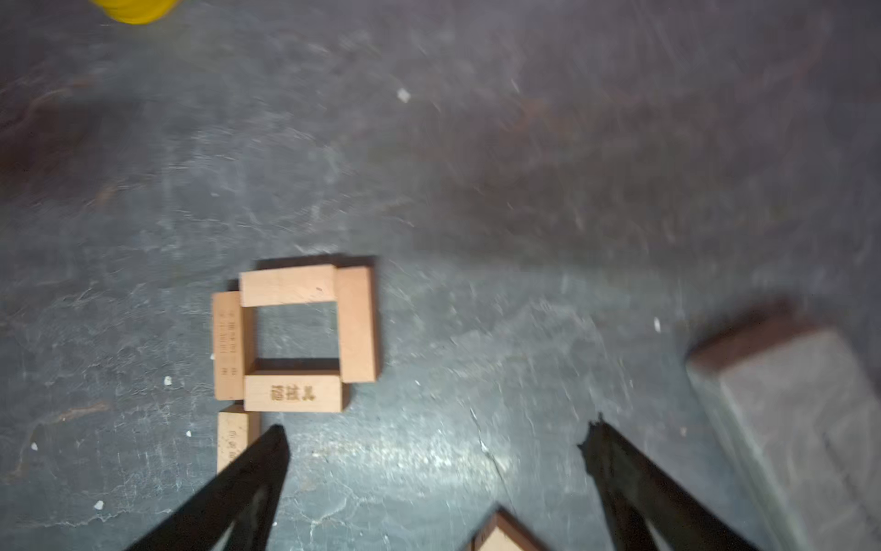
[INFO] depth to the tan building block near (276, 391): 22 centimetres.
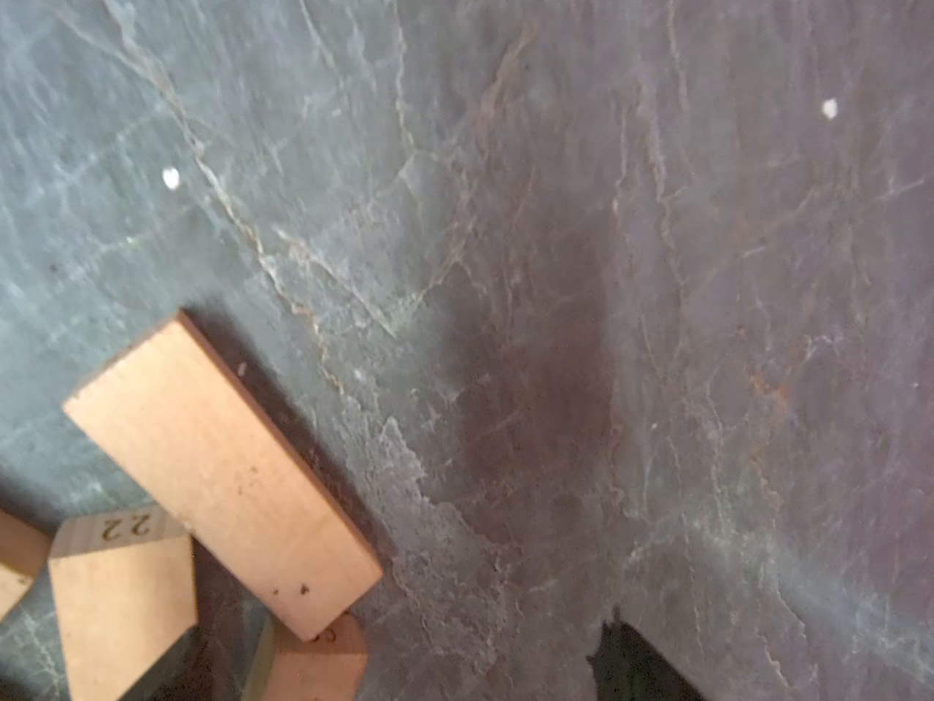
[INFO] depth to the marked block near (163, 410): 9 centimetres.
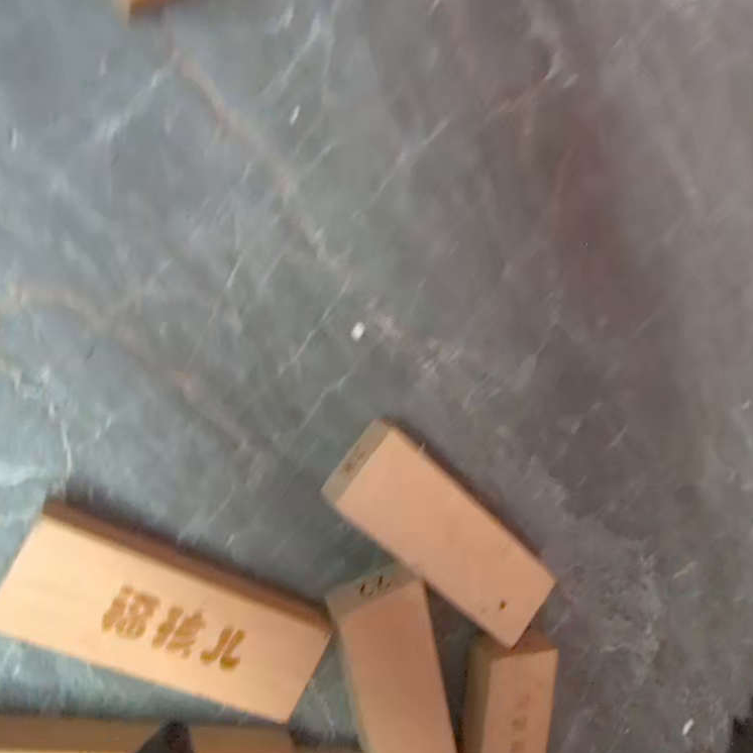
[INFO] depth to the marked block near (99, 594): 15 centimetres.
